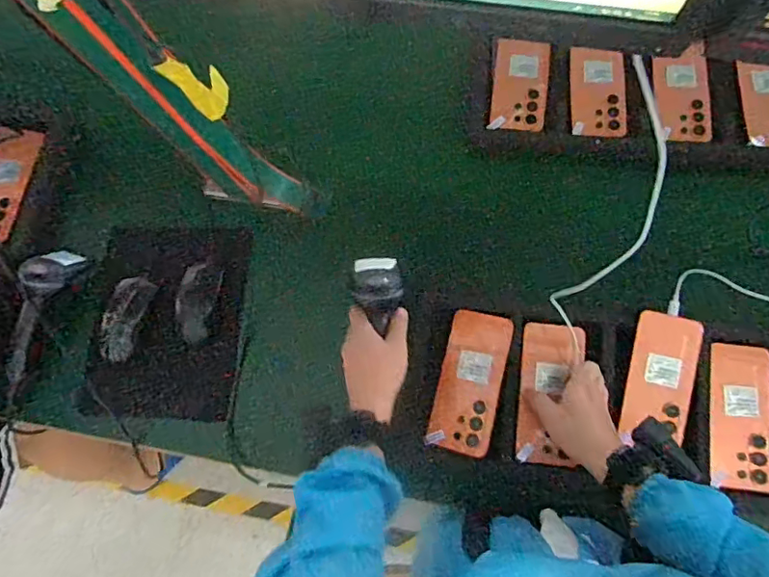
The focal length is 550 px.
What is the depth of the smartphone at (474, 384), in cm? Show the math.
Opposite edges: (487, 313), (456, 453)
Physical size across the view ≈ 17.8 cm
Size in the image = √((487 - 456)² + (453 - 313)²) = 143 px
Distance from the camera = focal length × physical size / size in the image = 550 × 17.8 / 143 = 68.5 cm
